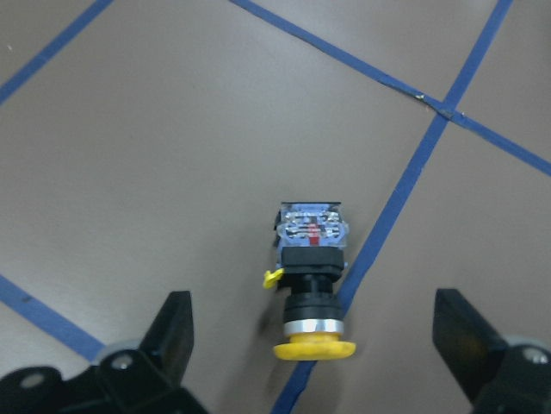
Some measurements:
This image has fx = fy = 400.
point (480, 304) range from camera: 22.8 cm.
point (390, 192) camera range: 24.8 cm.
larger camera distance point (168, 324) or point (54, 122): Point (54, 122).
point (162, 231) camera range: 22.5 cm.
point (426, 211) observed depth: 24.6 cm.
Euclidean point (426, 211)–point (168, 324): 17.7 cm.
